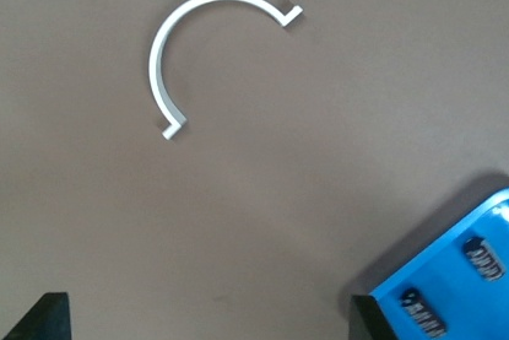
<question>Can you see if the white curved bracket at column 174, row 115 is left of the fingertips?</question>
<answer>Yes.</answer>
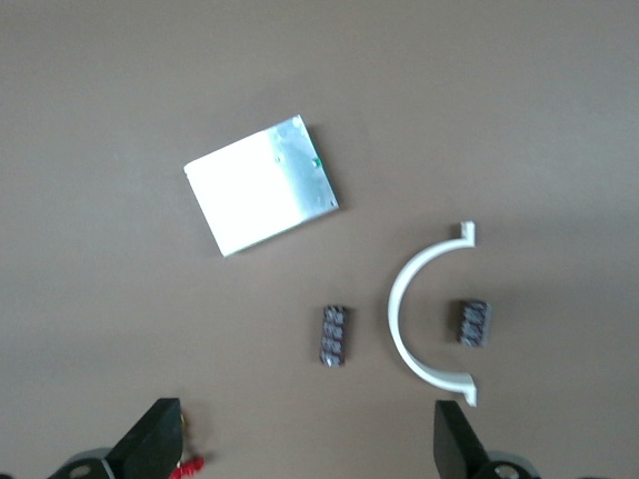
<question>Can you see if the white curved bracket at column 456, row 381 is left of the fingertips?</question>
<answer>No.</answer>
